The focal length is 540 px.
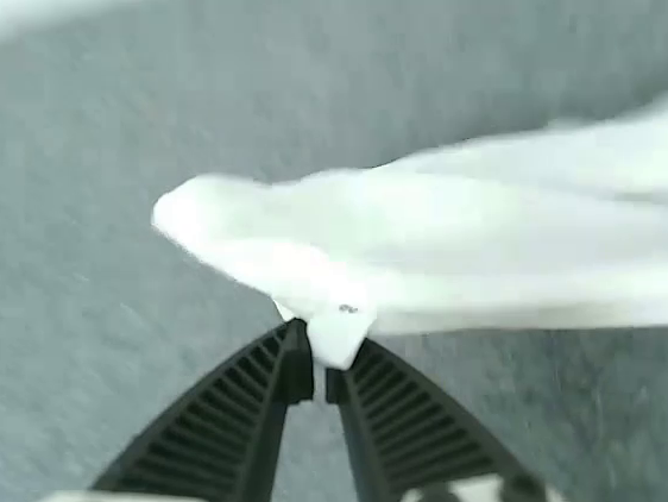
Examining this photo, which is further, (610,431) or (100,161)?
(100,161)

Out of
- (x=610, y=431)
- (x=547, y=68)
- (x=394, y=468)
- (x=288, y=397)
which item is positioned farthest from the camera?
(x=547, y=68)

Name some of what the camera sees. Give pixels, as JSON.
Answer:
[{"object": "white shirt", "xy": [467, 244]}]

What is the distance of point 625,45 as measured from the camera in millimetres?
338

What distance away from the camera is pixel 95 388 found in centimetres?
35.5

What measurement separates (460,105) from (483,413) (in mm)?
194

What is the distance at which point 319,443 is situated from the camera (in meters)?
0.322

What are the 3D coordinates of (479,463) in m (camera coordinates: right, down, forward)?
(0.022, 0.033, 0.083)

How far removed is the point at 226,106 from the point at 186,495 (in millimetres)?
336

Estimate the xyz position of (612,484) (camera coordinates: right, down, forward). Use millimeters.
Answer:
(151, 126, 289)

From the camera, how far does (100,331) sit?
363 millimetres

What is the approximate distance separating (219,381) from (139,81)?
35.0 cm

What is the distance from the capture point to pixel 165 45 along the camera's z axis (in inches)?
15.74

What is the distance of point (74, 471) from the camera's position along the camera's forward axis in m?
0.345

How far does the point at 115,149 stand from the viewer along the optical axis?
391 mm

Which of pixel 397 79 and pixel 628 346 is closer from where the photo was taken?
pixel 628 346

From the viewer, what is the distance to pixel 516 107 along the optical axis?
13.55 inches

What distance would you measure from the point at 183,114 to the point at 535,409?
0.302m
